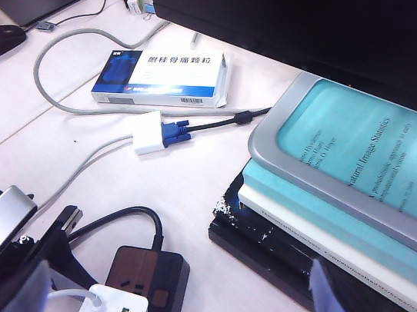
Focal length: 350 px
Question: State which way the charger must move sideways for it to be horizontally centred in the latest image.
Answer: Right

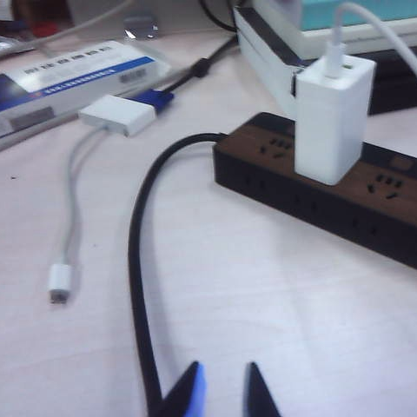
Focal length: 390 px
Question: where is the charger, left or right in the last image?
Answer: Right

